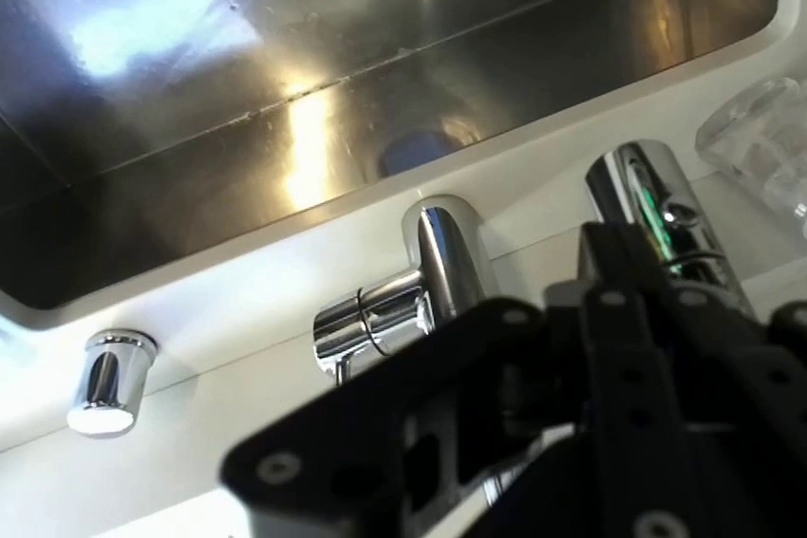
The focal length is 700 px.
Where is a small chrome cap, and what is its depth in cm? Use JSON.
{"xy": [114, 381], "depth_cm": 46.9}
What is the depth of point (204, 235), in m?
0.556
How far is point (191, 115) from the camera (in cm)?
58.8
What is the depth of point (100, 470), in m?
0.511
